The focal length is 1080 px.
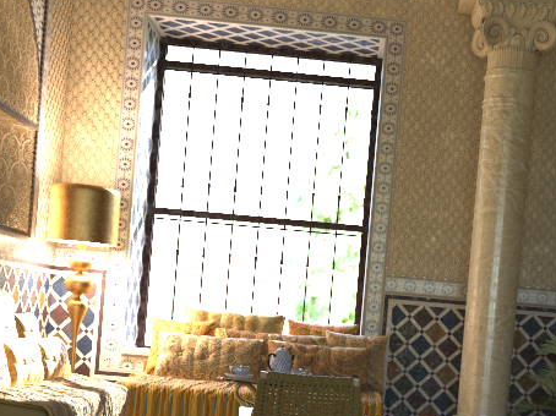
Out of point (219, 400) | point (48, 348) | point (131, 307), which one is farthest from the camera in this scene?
point (131, 307)

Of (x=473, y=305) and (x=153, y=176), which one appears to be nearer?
(x=473, y=305)

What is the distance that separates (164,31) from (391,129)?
10.3 feet

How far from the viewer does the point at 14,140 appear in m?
11.9

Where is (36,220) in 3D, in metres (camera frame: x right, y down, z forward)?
(-2.63, 0.17, 12.36)

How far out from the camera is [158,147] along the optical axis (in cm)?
1422

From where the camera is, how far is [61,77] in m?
13.1

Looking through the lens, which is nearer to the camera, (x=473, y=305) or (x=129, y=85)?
(x=473, y=305)

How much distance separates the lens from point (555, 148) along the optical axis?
13.0 metres

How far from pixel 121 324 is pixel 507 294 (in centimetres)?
455

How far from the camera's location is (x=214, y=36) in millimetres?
14035

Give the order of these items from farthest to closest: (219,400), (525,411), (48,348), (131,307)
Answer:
(131,307)
(525,411)
(219,400)
(48,348)

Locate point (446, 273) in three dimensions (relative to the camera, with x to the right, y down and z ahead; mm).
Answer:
(2007, 769, 12877)

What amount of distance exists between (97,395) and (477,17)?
6080 mm

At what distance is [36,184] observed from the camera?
484 inches

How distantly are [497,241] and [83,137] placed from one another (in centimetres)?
501

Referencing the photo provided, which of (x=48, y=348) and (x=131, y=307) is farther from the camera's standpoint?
(x=131, y=307)

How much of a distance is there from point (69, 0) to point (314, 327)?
468 cm

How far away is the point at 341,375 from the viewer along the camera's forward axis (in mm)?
12025

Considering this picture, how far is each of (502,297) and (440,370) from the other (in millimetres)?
1391

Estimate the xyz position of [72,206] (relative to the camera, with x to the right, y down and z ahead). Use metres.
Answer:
(-2.18, 0.00, 12.06)

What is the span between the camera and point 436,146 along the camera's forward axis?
13.0 metres

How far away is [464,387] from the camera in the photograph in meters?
11.9
